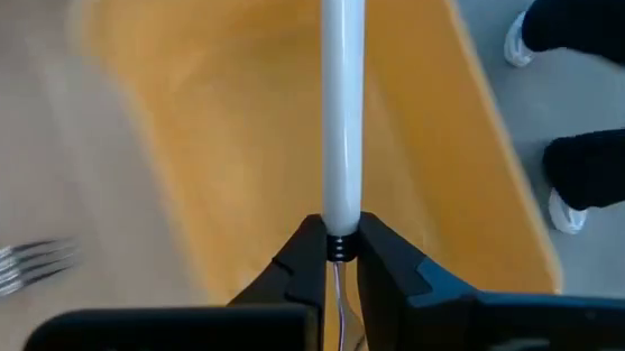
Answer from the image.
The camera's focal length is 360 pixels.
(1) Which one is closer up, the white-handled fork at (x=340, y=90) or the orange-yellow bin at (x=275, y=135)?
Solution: The white-handled fork.
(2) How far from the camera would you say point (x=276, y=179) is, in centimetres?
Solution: About 20.4 cm.
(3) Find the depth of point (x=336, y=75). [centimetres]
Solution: About 8.3 cm.
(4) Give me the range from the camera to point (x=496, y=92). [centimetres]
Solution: About 22.5 cm.
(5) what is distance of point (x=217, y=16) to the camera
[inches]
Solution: About 7.1 in.
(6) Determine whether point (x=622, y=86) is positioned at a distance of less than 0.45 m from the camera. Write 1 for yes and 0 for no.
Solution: 1
